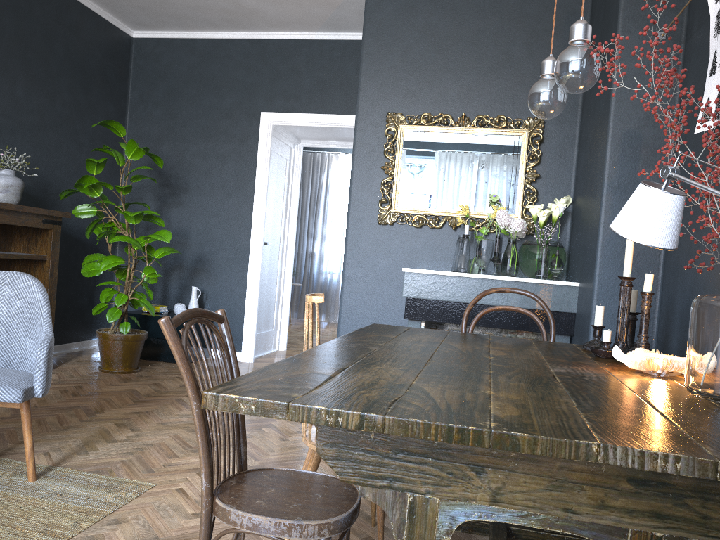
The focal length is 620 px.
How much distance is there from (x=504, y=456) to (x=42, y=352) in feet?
6.32

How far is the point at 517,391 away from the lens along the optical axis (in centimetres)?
131

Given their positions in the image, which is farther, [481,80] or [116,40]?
[116,40]

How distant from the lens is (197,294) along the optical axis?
5819 millimetres

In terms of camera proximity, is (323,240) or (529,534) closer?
(529,534)

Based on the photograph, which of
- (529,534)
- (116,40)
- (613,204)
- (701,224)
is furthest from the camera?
(116,40)

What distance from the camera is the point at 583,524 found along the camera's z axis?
1.10 metres

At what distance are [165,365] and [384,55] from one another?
3014 millimetres

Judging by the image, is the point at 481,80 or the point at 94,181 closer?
the point at 481,80

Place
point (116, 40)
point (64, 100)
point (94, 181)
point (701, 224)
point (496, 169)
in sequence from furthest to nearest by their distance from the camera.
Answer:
point (116, 40), point (64, 100), point (94, 181), point (496, 169), point (701, 224)

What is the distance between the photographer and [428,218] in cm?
424

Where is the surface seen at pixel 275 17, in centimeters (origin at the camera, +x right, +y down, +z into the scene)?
(-72, -223, 530)

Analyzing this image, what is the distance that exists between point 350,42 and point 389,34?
132 cm

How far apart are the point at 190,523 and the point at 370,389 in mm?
1358

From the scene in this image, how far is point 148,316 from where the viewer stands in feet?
17.5

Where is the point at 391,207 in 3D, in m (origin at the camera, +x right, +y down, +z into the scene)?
(0.22, -0.49, 4.26)

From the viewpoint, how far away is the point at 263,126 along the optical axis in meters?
5.64

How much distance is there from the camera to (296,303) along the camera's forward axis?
34.1ft

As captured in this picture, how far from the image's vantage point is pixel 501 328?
3.58 metres

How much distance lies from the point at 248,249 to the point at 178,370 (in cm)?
130

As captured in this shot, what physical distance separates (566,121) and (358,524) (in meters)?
2.93

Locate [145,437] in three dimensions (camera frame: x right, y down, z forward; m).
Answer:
(-1.09, 0.80, 3.16)

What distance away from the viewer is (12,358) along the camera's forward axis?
8.62 feet
